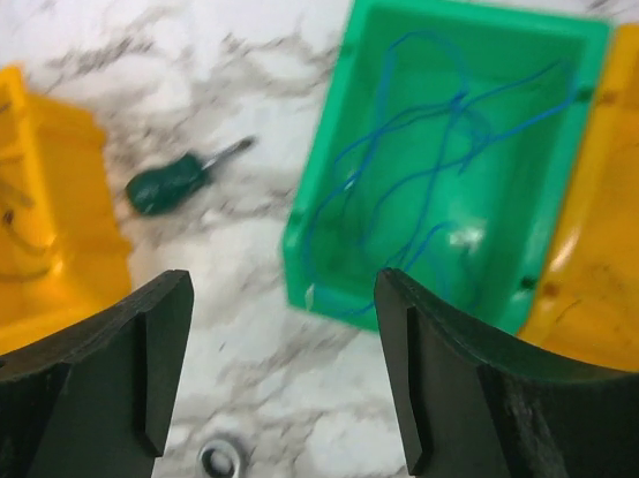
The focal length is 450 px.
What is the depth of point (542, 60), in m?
0.229
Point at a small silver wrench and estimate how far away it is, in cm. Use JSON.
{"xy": [222, 457], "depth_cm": 31.7}
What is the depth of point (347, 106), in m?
0.239
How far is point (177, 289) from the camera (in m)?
0.129
